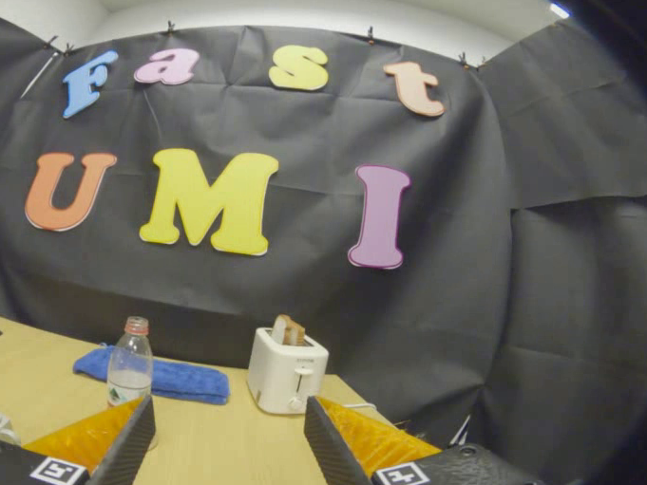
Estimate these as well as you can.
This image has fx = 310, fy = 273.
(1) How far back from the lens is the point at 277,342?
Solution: Depth: 65.3 centimetres.
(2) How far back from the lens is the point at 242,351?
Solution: Depth: 77.1 centimetres.
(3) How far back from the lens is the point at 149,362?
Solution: Depth: 33.3 centimetres.
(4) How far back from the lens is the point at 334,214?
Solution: Depth: 82.1 centimetres.
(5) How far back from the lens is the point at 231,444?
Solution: Depth: 37.8 centimetres.
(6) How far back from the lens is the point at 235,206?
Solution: Depth: 80.3 centimetres.
